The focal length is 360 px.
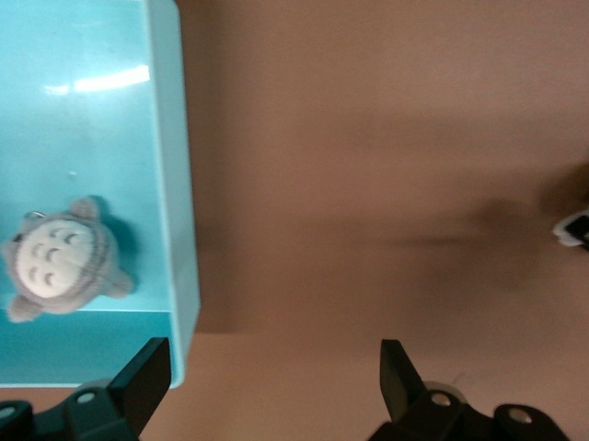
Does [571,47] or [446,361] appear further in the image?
[446,361]

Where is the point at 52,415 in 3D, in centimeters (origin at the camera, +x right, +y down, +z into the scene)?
(-7.3, 5.7, 10.5)

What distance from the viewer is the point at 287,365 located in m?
0.418

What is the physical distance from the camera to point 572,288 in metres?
0.394

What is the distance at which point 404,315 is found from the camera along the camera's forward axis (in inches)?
15.72

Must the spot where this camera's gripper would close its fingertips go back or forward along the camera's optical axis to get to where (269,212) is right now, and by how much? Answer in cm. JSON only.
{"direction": "forward", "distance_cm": 19.0}

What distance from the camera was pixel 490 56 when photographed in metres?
0.310

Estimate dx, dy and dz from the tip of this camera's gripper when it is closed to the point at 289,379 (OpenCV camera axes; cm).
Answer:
(0.1, 12.4, 26.2)

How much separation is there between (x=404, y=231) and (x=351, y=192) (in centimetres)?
7.1

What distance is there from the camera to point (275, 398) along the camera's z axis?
43.5 cm

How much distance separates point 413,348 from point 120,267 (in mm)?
339

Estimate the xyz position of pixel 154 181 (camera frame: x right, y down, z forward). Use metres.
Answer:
(-0.137, -0.041, 0.340)

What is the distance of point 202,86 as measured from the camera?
0.312 meters

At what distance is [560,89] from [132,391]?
1.311ft

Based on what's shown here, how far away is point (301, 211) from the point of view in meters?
0.354

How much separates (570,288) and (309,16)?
39.5 centimetres

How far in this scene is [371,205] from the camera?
1.162 feet

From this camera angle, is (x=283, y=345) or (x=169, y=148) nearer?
(x=169, y=148)

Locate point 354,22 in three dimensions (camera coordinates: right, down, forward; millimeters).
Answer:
(48, -171, 299)

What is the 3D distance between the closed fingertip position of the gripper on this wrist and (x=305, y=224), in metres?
0.205

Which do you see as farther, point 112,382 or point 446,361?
point 446,361

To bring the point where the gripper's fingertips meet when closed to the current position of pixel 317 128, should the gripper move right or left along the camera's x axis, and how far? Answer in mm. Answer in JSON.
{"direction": "right", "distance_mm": 29}

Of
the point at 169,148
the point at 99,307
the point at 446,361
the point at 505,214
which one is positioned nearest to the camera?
the point at 169,148

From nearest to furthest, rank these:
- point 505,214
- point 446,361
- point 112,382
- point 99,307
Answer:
point 112,382, point 505,214, point 99,307, point 446,361

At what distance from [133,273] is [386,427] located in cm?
34.5

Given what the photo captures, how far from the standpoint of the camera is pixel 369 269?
1.241 feet

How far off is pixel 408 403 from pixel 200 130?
28.5 centimetres
